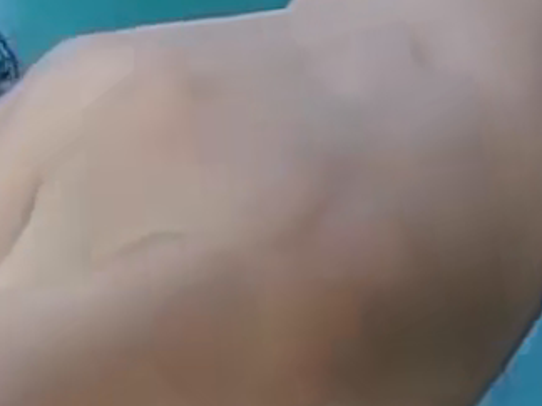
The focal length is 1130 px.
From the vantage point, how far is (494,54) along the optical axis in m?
0.17

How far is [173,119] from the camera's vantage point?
4.98 inches

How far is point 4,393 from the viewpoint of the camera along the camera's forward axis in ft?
0.32

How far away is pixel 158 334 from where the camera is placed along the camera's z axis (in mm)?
109

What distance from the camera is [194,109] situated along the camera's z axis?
12.8 cm

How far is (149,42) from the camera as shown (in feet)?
0.46

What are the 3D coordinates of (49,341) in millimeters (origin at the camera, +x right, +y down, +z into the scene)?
(-20, 13, 102)

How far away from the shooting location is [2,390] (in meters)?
0.10

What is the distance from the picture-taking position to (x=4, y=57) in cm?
35.3

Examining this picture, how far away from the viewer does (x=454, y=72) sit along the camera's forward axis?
0.539ft

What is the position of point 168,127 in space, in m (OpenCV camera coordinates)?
(-0.012, -0.008, 0.126)
